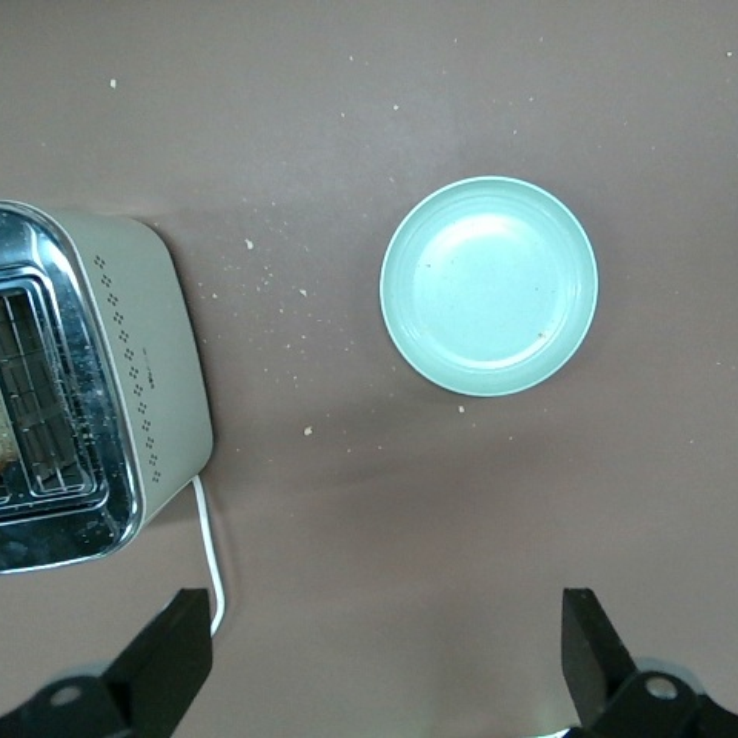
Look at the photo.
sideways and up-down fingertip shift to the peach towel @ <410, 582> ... not in the image
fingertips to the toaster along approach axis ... 313 millimeters
